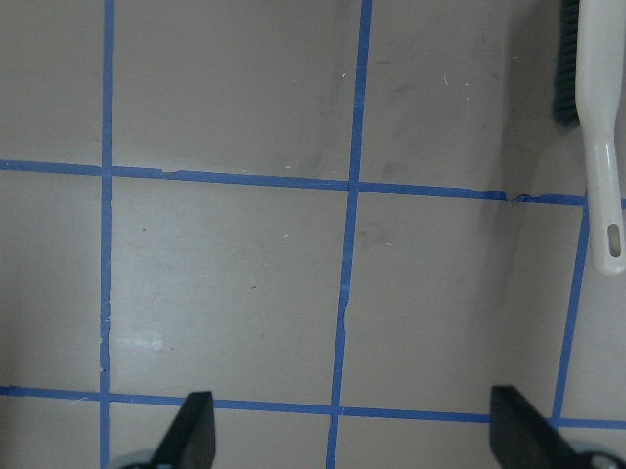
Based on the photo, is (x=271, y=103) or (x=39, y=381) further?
(x=39, y=381)

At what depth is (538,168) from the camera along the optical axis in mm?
450

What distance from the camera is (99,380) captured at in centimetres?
47.9

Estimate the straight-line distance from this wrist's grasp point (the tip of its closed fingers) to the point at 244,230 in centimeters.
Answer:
31.4

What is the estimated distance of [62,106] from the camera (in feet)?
1.435

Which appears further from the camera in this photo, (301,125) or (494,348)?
(494,348)

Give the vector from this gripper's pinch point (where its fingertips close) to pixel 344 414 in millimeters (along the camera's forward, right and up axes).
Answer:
(327, 21, -134)

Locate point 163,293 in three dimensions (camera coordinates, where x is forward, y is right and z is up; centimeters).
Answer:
(46.6, -15.4, -5.9)

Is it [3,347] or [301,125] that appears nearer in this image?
[301,125]

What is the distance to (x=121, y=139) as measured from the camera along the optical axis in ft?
1.452

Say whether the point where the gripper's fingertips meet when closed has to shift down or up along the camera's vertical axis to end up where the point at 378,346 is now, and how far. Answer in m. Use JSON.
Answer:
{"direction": "down", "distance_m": 0.058}

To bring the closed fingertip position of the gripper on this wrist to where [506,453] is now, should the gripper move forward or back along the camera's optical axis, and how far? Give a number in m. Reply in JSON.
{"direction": "back", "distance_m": 0.028}

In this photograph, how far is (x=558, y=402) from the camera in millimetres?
487

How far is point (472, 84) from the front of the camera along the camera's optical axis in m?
0.438

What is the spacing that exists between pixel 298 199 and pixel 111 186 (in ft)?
0.608

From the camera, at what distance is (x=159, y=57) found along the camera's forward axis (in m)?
0.432

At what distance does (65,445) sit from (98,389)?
0.077m

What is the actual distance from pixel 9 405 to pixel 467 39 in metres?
0.601

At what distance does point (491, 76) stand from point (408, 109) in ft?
0.280

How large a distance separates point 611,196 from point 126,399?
1.657ft

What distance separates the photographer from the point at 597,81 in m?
0.385

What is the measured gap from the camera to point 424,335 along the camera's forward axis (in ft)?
1.558

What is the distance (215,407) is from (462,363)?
266 millimetres

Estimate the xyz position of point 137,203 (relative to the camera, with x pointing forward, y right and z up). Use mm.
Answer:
(452, -176, 32)

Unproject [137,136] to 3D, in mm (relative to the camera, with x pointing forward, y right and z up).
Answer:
(442, -172, 97)
